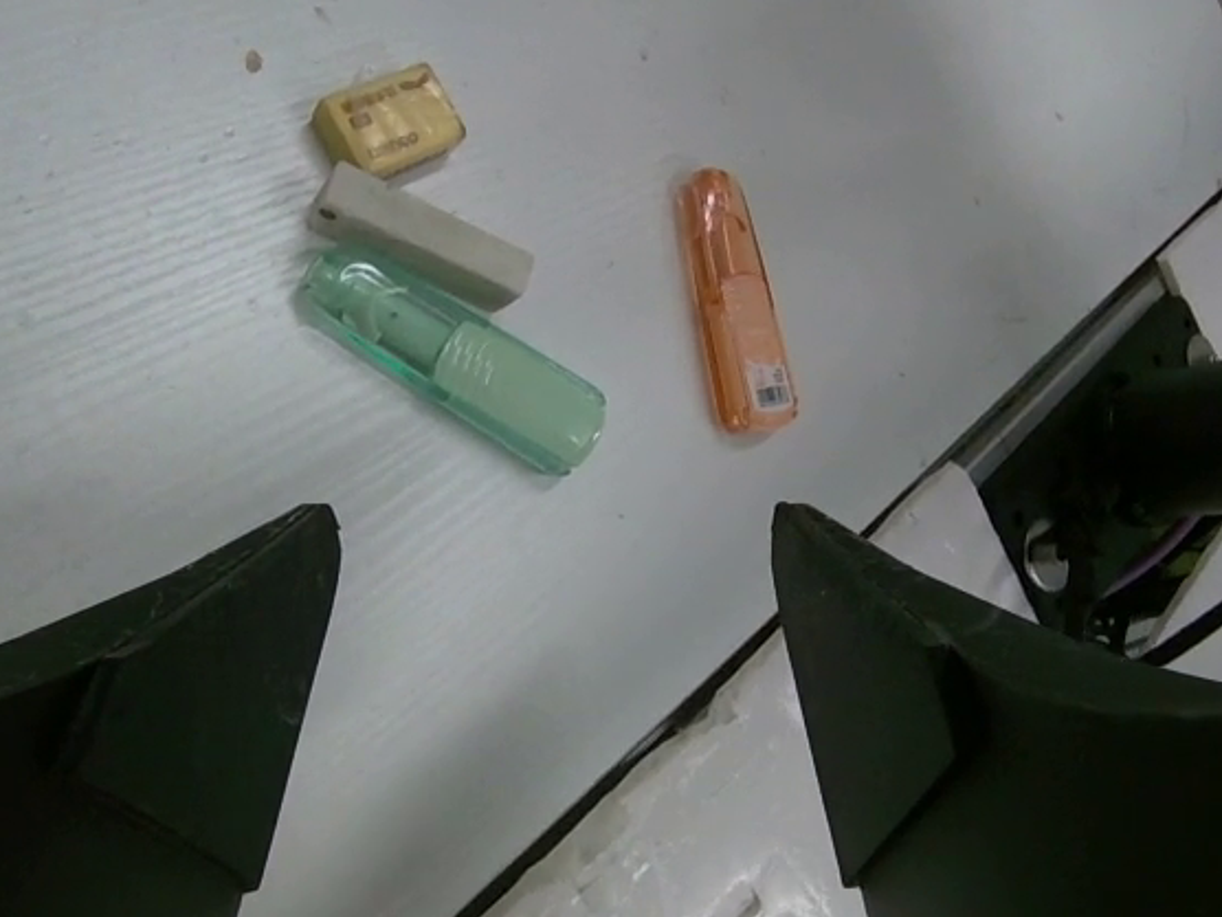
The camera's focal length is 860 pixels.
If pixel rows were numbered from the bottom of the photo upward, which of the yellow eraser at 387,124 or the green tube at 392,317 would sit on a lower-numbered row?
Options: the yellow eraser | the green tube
the green tube
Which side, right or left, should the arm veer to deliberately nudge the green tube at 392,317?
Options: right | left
left
